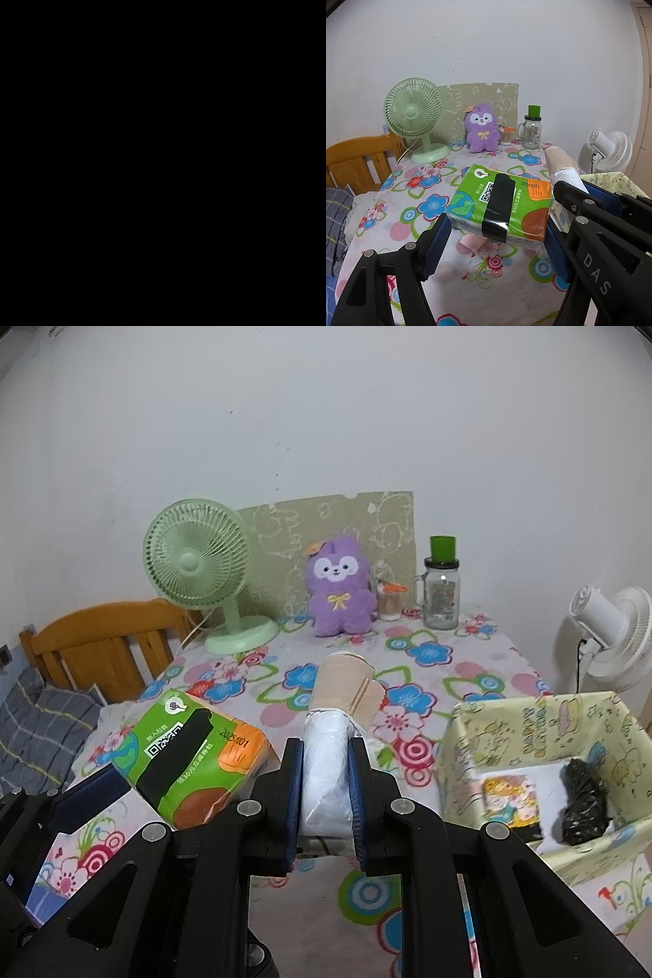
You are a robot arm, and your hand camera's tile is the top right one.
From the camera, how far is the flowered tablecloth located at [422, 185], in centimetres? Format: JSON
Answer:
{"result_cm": 43}
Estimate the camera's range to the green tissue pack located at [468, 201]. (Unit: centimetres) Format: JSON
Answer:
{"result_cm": 11}
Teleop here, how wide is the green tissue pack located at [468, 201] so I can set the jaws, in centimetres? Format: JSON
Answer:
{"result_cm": 7}
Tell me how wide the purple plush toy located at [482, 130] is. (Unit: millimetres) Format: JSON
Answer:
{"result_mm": 130}
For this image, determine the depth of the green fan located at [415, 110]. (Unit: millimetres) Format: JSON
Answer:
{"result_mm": 412}
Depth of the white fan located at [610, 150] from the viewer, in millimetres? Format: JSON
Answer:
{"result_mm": 667}
